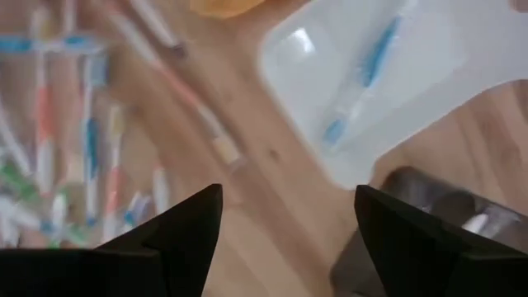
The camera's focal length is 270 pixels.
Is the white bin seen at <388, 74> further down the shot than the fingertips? no
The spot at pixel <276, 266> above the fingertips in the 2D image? no
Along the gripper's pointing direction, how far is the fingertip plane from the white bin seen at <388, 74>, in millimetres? 176 millimetres
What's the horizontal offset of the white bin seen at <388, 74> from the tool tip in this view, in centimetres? 11.1 centimetres to the right
